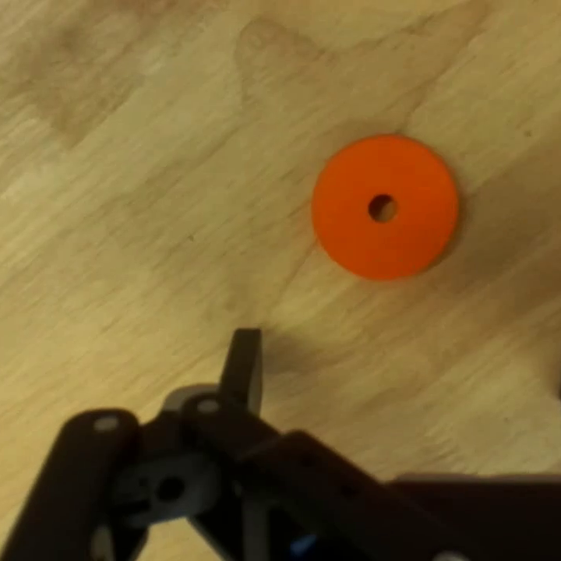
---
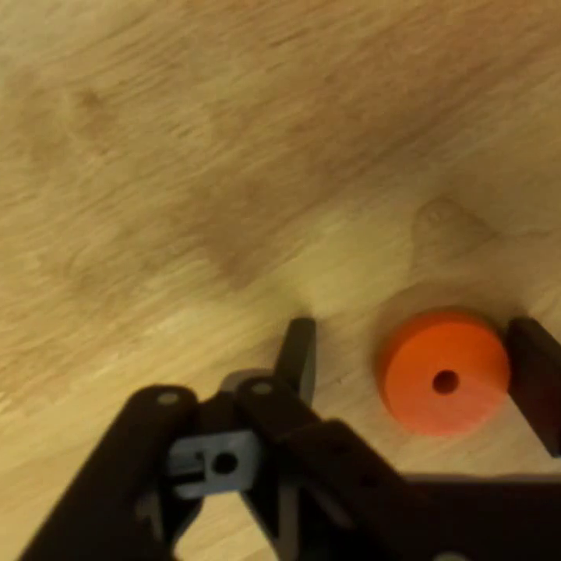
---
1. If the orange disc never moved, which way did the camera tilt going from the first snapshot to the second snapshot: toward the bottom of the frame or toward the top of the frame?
Toward the top of the frame.
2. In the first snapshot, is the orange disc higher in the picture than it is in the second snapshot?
Yes.
